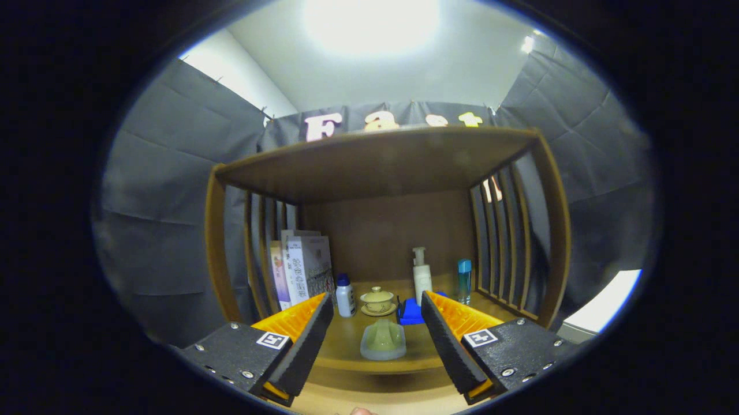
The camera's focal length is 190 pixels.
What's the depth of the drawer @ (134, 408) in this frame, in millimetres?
no drawer in this image
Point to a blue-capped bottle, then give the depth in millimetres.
(464, 280), 426 mm
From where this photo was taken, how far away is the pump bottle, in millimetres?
452 mm
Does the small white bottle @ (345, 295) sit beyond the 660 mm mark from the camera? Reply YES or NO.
NO
